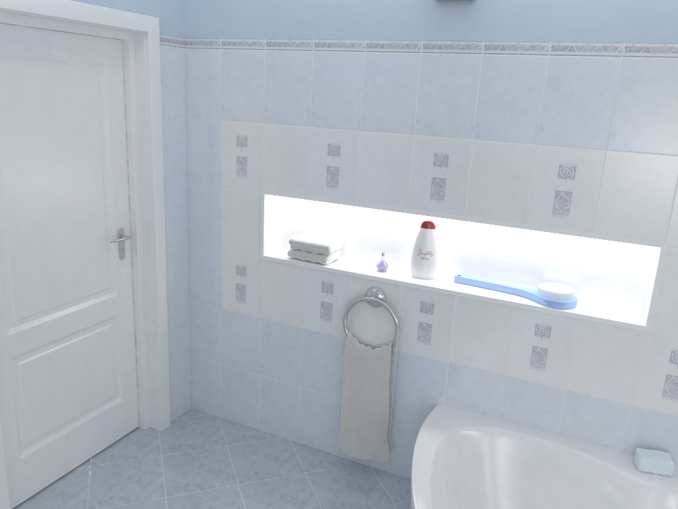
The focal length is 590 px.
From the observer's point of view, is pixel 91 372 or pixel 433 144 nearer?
pixel 433 144

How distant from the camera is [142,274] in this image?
9.84 ft

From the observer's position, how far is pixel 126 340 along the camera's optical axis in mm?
3031

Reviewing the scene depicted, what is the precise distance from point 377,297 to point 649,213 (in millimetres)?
1177

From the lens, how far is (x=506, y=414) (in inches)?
103

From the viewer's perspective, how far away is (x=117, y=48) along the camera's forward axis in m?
2.68

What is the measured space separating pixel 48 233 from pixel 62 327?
1.45 feet

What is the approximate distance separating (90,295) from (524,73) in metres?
2.16

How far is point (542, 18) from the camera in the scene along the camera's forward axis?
221 cm

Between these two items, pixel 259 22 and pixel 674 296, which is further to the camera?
pixel 259 22

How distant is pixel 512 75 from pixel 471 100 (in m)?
0.18

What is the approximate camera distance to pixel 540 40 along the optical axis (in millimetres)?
2233

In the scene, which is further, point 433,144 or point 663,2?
point 433,144

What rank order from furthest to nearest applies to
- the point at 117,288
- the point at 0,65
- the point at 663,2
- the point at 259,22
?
1. the point at 117,288
2. the point at 259,22
3. the point at 0,65
4. the point at 663,2

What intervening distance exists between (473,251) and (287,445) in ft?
4.69

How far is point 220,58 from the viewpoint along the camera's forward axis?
2.85 m

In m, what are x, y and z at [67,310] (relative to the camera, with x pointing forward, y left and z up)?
(2.67, 1.23, -0.25)

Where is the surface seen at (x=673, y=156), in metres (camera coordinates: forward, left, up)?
(2.13, -1.21, 0.35)

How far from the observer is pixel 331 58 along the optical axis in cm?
261

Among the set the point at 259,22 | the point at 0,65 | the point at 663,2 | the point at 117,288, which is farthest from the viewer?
the point at 117,288

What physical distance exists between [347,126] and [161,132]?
3.03ft

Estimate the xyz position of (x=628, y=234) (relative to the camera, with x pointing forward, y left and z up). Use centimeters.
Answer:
(225, -111, 7)

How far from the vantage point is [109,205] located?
2799 mm
